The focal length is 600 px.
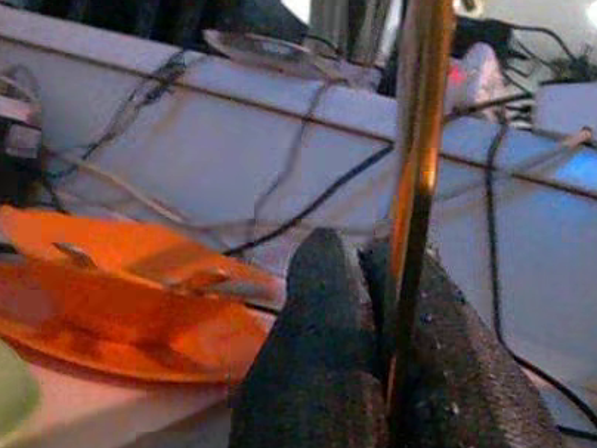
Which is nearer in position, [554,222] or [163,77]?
[554,222]

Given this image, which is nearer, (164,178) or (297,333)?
(297,333)

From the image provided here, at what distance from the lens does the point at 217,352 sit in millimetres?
403

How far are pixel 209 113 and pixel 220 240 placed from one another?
0.431 feet

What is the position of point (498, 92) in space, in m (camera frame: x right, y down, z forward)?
(0.182, -0.119, 0.526)

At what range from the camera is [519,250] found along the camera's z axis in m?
0.477

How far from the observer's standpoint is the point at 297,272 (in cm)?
8.2

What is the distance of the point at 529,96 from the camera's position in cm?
49.7

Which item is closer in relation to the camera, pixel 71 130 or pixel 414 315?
pixel 414 315

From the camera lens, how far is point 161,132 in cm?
63.1

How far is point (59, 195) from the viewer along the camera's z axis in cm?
67.5

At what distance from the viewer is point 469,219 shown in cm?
49.4

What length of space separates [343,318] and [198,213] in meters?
0.548

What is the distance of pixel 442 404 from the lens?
0.199 feet

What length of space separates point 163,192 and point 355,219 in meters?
0.216

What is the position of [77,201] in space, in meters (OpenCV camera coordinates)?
(-0.246, -0.025, 0.669)

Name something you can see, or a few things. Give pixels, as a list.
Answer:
- thin brownish stick-like utensil [421, 86]
